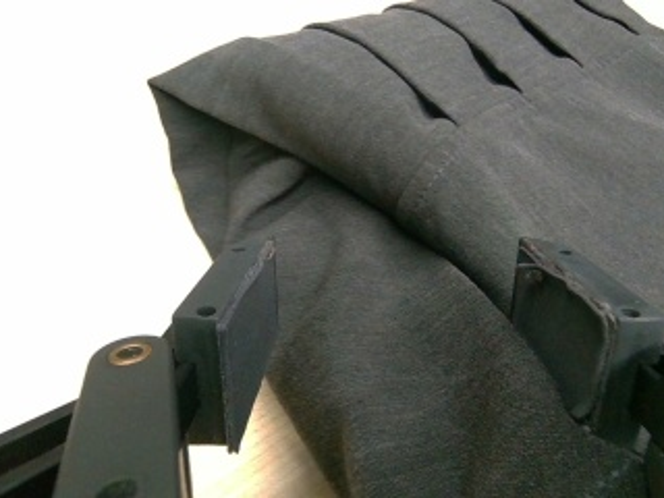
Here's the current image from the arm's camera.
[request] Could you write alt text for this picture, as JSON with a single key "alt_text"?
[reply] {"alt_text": "A robot gripper's two black jaws in front of a dark grey piece of fabric lying on a pale surface"}
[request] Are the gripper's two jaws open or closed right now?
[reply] Open
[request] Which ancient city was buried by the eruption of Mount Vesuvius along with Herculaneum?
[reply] Pompeii
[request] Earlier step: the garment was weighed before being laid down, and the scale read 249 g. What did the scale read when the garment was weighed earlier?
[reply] The scale read 249 g.
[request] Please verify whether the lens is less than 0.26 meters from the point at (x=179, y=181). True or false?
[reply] true
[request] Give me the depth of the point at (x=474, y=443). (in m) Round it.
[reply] 0.09 meters
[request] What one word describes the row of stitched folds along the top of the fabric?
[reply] Pleats
